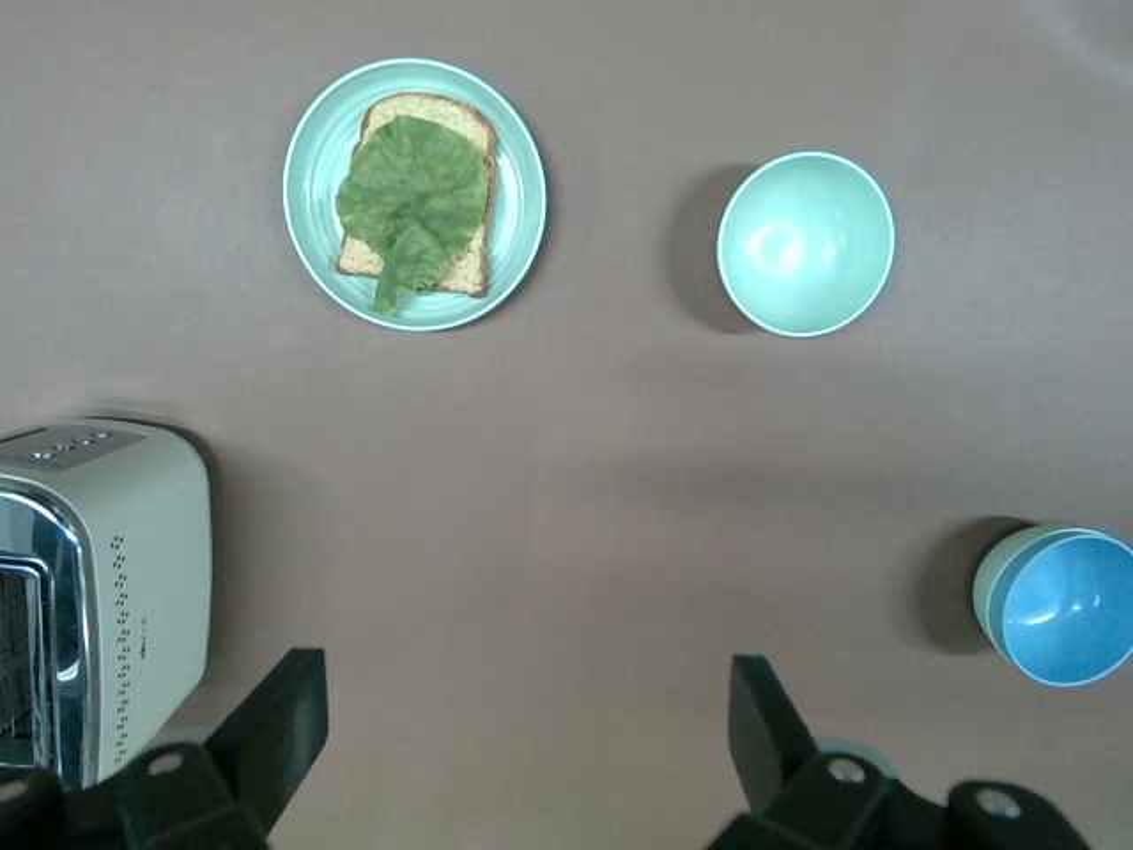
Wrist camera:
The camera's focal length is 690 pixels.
**How wide should I open the fingers to get around the green bowl at (804,247)?
[A] 7 cm
[B] 13 cm**
B

**What's the minimum gripper opening that fits around the green plate?
[A] 29 cm
[B] 20 cm
[C] 43 cm
[D] 62 cm**
B

**Report the depth value at the blue bowl at (1052,597).
[A] 245 cm
[B] 31 cm
[C] 123 cm
[D] 62 cm**
D

